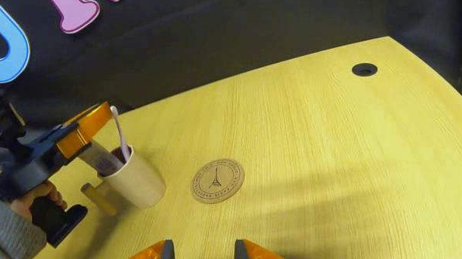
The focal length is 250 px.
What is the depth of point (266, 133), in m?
0.41
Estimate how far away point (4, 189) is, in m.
0.20
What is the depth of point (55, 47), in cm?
53.9
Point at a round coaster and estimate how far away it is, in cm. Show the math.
Pixel: (219, 177)
Edges: (192, 193), (243, 168)
Apparent size = √((243 − 192)² + (193 − 168)²) = 57 px
True size ≈ 9.1 cm
Depth = focal length × true size / apparent size = 250 × 9.1 / 57 = 39.9 cm
